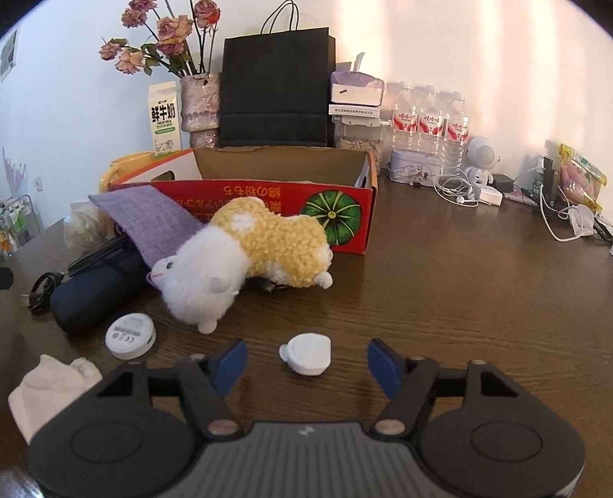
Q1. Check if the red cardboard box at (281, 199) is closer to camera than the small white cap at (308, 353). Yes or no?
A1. No.

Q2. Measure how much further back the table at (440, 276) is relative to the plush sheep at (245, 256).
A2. The depth gap between the plush sheep at (245, 256) and the farther table at (440, 276) is 2.5 in.

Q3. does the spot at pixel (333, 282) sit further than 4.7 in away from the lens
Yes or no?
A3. Yes.

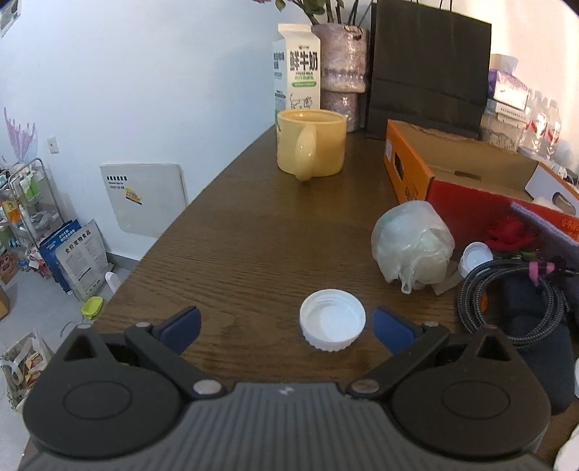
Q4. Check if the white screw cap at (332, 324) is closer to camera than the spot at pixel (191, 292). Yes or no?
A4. Yes.

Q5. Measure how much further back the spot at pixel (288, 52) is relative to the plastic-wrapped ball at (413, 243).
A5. The depth gap between the plastic-wrapped ball at (413, 243) and the farther spot at pixel (288, 52) is 9.5 in.

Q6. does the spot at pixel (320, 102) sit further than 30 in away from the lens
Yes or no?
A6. No.

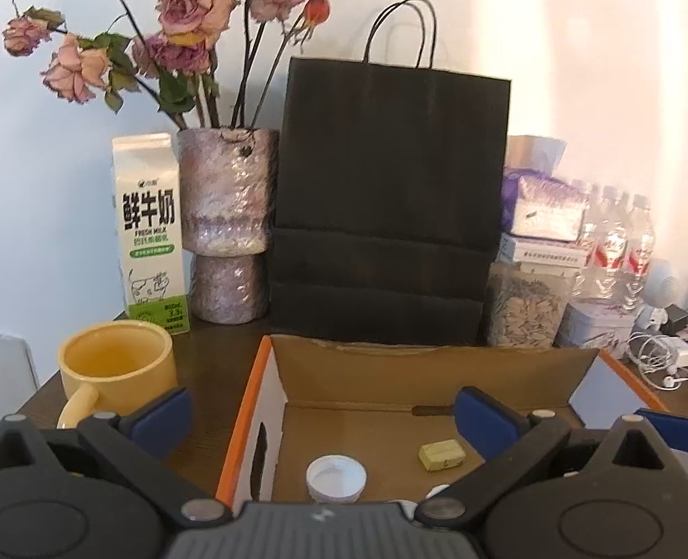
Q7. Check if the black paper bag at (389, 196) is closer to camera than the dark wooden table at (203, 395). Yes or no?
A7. No.

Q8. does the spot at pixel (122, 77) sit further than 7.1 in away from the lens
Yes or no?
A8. Yes.

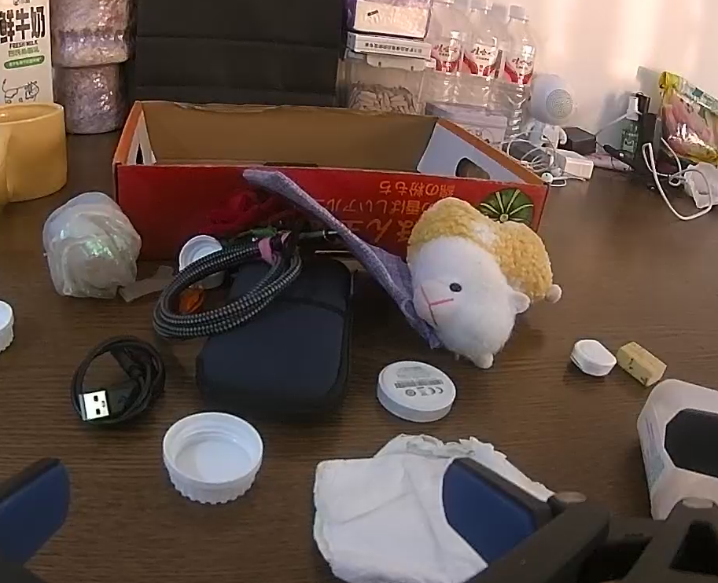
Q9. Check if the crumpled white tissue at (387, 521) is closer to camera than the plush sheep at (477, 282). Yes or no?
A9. Yes.

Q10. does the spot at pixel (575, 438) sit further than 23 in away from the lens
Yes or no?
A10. No.

